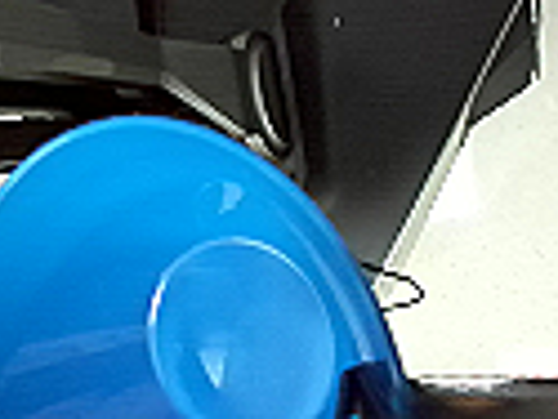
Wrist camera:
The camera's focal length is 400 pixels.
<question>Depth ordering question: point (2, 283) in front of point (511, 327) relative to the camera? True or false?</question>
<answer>True.</answer>
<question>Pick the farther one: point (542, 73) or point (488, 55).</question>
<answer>point (542, 73)</answer>
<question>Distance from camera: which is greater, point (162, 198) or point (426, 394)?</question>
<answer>point (162, 198)</answer>
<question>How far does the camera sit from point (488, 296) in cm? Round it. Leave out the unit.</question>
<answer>68</answer>
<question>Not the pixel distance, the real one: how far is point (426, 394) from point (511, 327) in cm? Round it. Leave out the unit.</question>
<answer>72</answer>
